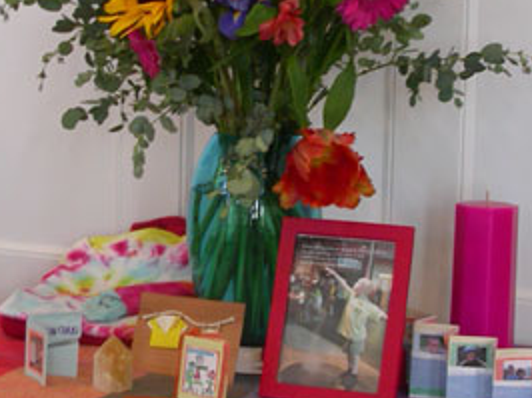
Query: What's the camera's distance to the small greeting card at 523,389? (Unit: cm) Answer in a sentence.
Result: Its depth is about 199 centimeters.
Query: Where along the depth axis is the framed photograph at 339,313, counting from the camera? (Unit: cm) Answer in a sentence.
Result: The depth is 209 centimeters.
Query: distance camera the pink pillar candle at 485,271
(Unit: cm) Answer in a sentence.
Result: That's 217 centimeters.
